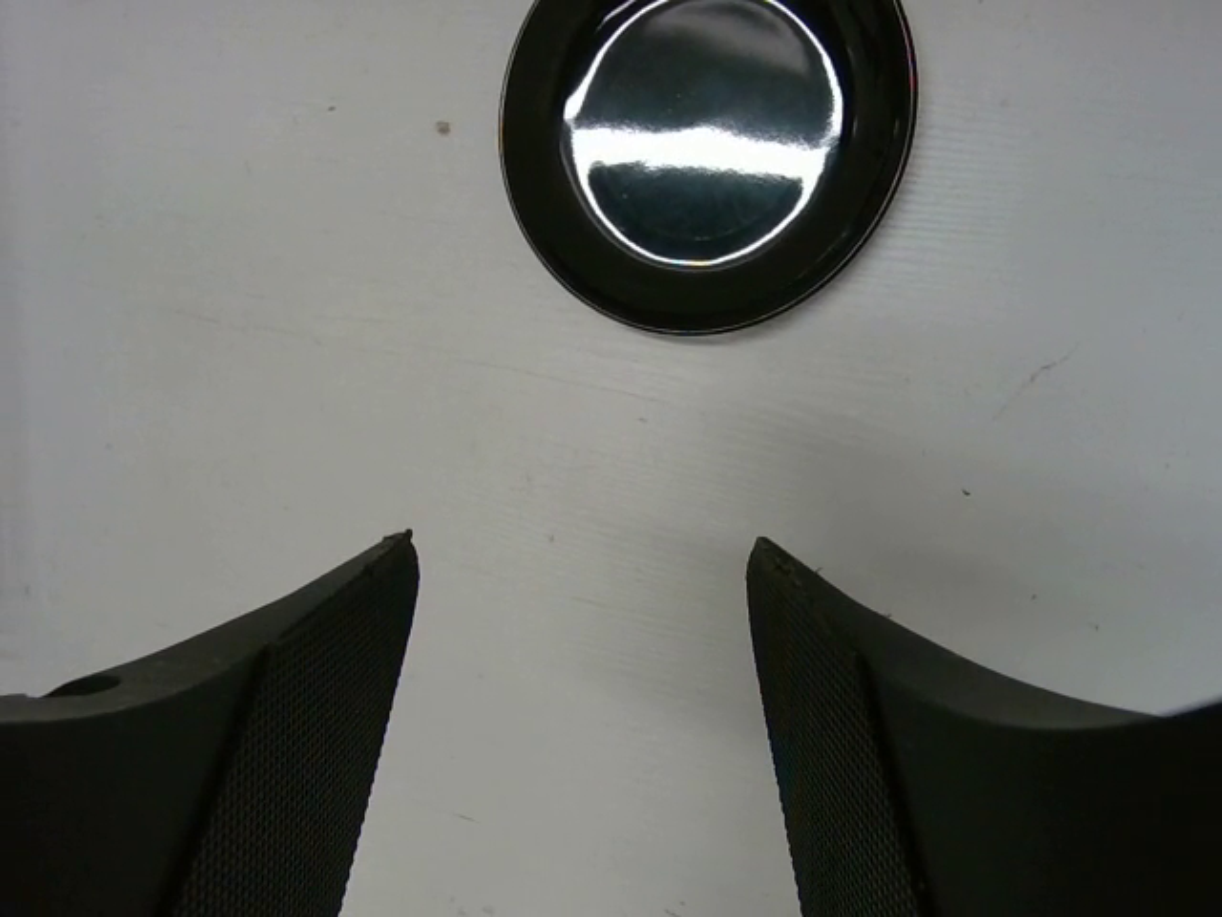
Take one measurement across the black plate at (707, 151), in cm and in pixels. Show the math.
Physical size ≈ 14.7 cm
Edge pixels: (503, 167), (904, 167)
Apparent size = 904 - 503 = 401 px
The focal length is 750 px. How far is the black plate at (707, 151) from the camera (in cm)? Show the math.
Distance = focal length × physical size / apparent size = 750 × 14.7 / 401 = 27.5 cm
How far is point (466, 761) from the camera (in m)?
0.371
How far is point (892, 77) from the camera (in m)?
0.249
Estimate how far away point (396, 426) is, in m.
0.346
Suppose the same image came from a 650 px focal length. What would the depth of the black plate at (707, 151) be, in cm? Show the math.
Distance = focal length × physical size / apparent size = 650 × 14.7 / 401 = 23.8 cm
